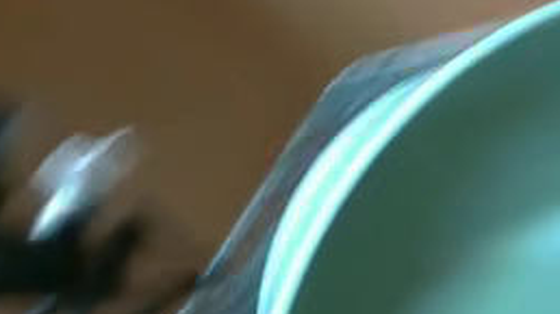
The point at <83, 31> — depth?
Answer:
Approximately 126.1cm.
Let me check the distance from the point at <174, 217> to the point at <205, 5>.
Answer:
Approximately 39.6cm.
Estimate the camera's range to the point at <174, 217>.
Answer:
Approximately 130.7cm.
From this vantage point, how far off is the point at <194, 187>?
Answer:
Approximately 130.8cm.
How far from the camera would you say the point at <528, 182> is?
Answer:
Approximately 12.8cm.
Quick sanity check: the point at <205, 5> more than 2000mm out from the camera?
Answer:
No.
